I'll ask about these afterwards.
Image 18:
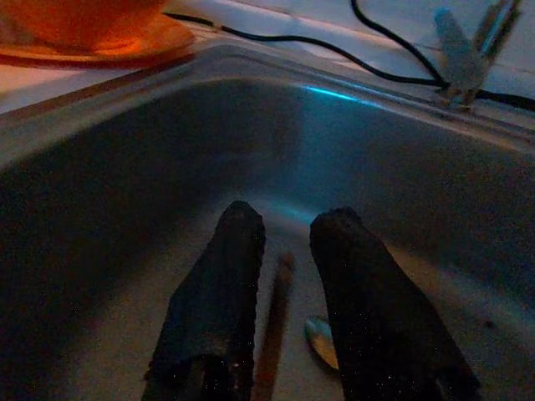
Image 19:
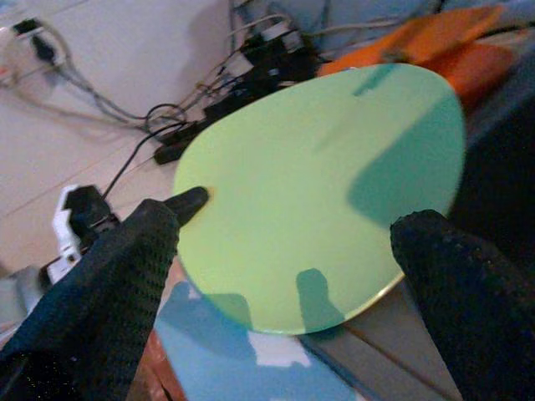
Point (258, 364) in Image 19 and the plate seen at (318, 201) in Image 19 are 105 mm apart.
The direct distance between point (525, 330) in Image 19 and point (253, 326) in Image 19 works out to 157 mm.
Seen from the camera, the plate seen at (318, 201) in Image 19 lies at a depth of 222 mm.
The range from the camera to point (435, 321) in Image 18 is 60 mm.
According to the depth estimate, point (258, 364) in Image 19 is 185 mm from the camera.
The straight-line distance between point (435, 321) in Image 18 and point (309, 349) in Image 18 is 251 mm.
